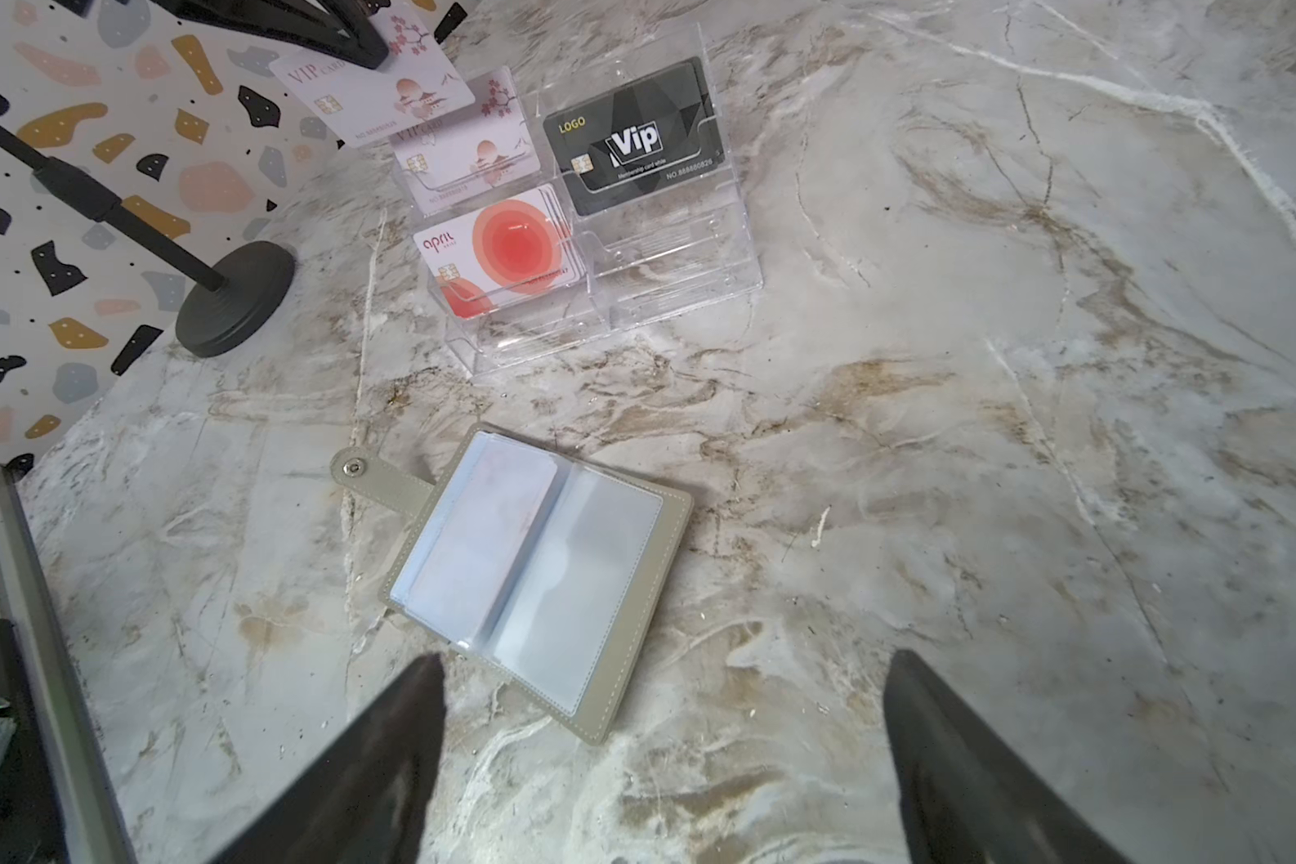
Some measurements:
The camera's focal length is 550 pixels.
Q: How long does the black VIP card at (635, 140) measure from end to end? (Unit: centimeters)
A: It's about 9.2 cm long.
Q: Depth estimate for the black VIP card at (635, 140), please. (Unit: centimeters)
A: 30.9 cm, roughly.
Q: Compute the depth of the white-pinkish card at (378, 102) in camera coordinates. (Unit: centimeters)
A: The camera is 29.2 cm from the white-pinkish card at (378, 102).
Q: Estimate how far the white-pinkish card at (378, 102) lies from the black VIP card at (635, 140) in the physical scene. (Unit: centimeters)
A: Straight line: 13.7 cm.
